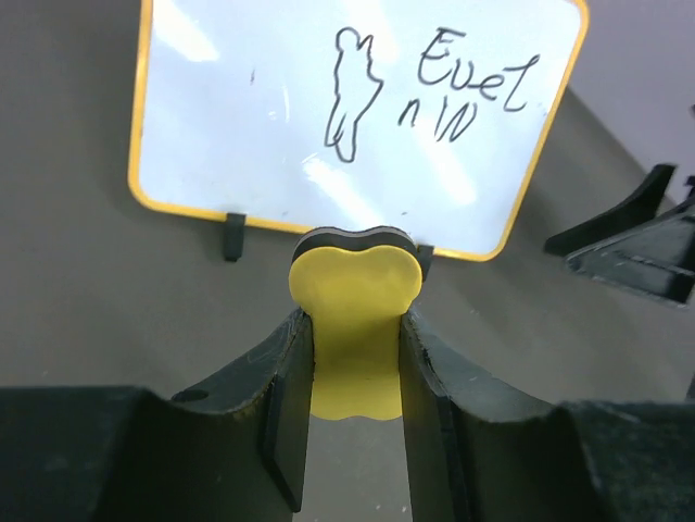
Compute the depth of the surface at [505, 184] in camera coordinates. [centimeters]
34.7 cm.
Measure how far the surface at [442, 62] and the surface at [86, 335] are from each other. [centimeters]
30.1 cm.
What's the distance from my viewpoint to the yellow eraser? [centimeters]
12.6 cm.
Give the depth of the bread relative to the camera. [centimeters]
The camera can't see the bread from here.
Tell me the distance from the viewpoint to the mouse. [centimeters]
I don't see a mouse.
